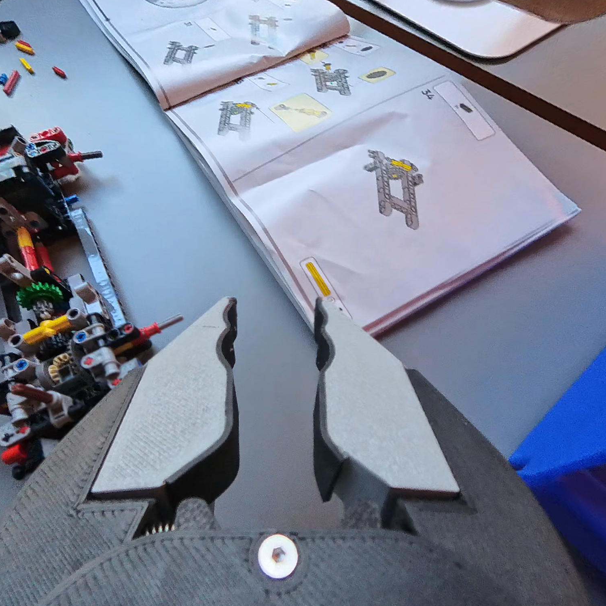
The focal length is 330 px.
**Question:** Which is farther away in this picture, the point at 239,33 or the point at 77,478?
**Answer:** the point at 239,33

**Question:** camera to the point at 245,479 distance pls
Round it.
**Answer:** approximately 0.16 metres

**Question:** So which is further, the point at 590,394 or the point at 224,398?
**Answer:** the point at 590,394

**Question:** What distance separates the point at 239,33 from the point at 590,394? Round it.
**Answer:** approximately 0.39 metres

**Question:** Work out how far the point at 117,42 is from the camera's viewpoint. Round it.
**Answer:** approximately 0.33 metres

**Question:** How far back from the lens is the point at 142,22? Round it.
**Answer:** approximately 0.35 metres

